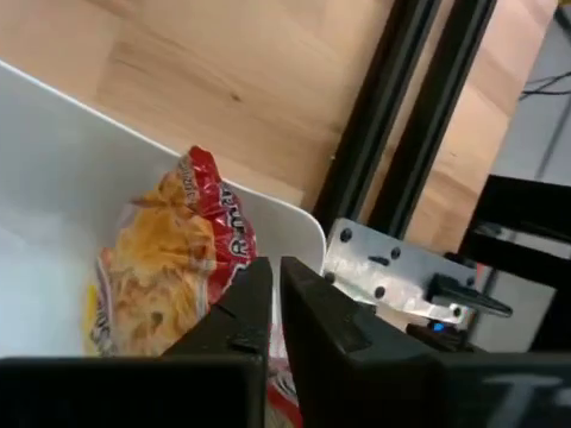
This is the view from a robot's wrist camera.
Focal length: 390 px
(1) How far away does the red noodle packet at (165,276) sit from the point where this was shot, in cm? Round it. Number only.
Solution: 13
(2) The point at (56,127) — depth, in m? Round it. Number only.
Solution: 0.17
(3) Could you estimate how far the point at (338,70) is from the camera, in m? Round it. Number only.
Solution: 0.25
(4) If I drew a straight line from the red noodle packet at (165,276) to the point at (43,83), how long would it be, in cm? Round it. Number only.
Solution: 11
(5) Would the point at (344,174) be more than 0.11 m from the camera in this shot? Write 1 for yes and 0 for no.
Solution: 1
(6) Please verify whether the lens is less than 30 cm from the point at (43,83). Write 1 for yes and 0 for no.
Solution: 1
